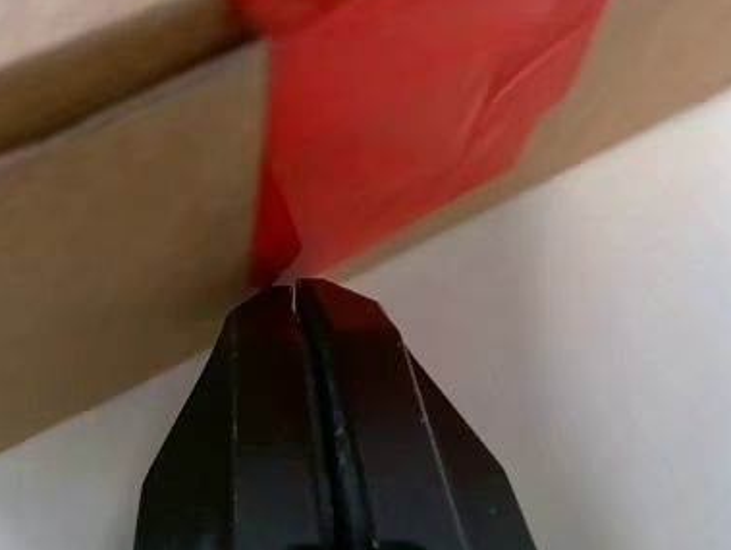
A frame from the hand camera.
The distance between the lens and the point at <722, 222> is 11.4 cm.
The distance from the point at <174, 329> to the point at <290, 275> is 1.5 cm.
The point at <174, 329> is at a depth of 8.5 cm.
